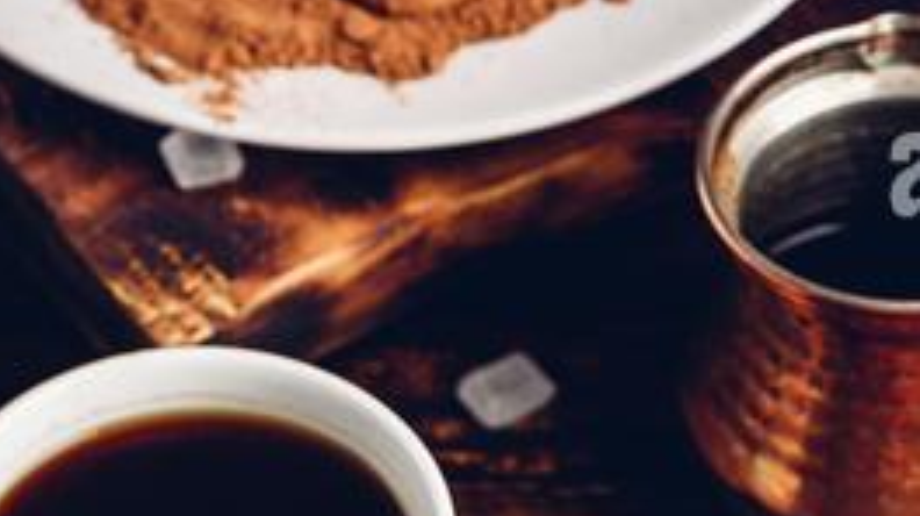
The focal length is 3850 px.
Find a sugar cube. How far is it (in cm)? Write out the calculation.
Location: (507, 392)
Endpoints: (461, 402), (552, 381)
Size in the image = √((552 − 461)² + (402 − 381)²) = 93 px
True size ≈ 1.7 cm
Depth = focal length × true size ÷ size in the image = 3850 × 1.7 ÷ 93 = 70.4 cm
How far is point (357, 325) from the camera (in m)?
0.713
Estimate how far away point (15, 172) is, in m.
0.706
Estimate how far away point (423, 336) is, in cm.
72.7
